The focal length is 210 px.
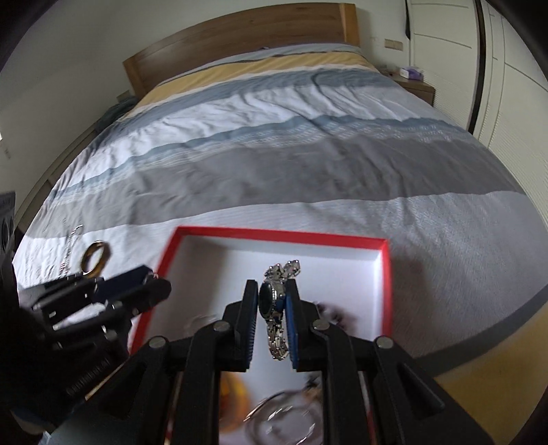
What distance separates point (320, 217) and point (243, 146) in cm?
22.4

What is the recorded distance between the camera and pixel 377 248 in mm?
163

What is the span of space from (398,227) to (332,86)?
0.631 meters

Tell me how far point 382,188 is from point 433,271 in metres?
0.124

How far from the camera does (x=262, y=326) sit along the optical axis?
0.171m

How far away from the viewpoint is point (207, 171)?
33.2 centimetres

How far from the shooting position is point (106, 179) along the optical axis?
448 millimetres

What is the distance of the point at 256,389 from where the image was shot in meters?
0.138

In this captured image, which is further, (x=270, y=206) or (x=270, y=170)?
(x=270, y=170)

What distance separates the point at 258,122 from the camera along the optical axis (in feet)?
1.403

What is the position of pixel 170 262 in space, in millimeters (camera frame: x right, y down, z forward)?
(-103, 33, 197)

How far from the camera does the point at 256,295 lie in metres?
0.107

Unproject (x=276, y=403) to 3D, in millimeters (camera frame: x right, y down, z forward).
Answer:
(4, 140, 128)

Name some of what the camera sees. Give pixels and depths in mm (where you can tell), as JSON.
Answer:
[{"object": "silver metal-band wristwatch", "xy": [271, 303]}, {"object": "red-rimmed white box", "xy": [386, 270], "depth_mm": 144}]

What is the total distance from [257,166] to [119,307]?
10.45 inches

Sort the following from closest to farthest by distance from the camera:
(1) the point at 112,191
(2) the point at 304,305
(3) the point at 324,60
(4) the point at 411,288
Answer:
(2) the point at 304,305, (4) the point at 411,288, (1) the point at 112,191, (3) the point at 324,60

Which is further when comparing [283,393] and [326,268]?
[326,268]

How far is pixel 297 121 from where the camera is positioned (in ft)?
1.289
